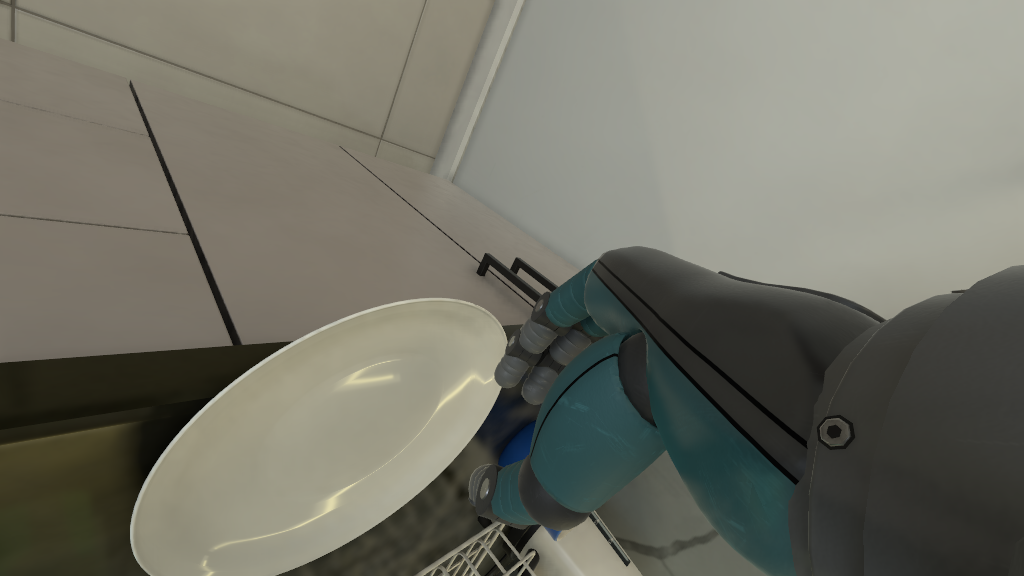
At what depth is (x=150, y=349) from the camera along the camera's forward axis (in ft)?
0.669

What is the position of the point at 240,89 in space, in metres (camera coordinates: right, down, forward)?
(-0.554, -0.405, 0.788)

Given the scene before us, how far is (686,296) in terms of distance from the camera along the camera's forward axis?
0.265ft

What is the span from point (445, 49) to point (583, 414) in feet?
3.777

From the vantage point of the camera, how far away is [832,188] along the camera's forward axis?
23.11 inches

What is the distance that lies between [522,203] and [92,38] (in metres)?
0.812

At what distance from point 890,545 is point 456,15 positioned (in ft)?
3.957

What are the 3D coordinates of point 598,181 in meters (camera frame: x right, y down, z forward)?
(0.188, -0.231, 0.837)

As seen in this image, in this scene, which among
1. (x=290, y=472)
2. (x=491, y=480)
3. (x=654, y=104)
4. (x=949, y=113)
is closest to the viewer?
(x=491, y=480)

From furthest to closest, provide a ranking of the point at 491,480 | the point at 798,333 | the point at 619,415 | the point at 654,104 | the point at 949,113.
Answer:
1. the point at 654,104
2. the point at 949,113
3. the point at 491,480
4. the point at 619,415
5. the point at 798,333

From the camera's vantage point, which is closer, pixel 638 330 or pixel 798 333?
pixel 798 333

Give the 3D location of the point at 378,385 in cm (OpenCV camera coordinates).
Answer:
(-7.5, 5.5, 21.7)

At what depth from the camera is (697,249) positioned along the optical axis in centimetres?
70.6

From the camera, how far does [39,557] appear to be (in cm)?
15.0

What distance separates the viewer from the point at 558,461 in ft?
0.311

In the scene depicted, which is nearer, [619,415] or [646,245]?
[619,415]

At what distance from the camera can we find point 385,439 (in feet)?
0.823

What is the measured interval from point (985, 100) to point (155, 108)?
110.9 cm

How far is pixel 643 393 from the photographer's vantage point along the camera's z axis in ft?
0.271

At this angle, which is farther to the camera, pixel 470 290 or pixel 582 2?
pixel 582 2

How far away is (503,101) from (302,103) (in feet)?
1.577

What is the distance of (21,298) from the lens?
0.646 ft

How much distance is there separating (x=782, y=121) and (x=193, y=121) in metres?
0.912
